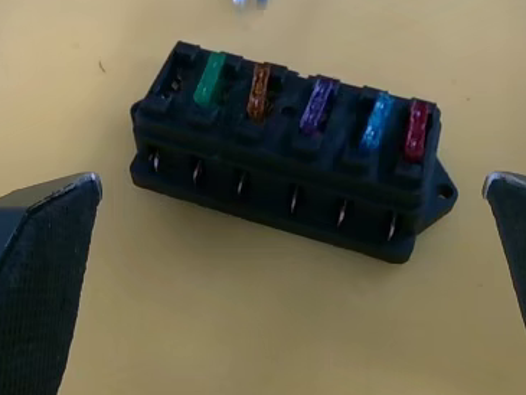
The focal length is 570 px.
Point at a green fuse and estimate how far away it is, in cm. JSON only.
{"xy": [206, 91], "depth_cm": 17.1}
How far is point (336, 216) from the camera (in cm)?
17.0
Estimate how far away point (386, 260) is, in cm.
17.1
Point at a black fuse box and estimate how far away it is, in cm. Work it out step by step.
Location: (322, 159)
Opposite edges: (139, 102), (455, 195)
Span in the image = sqrt((455 - 139)**2 + (195 - 102)**2) = 329 px
Actual span ~ 10.2 cm
Distance = focal length * actual span / span in the image = 570 * 10.2 / 329 = 17.7 cm
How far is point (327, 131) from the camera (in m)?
0.166
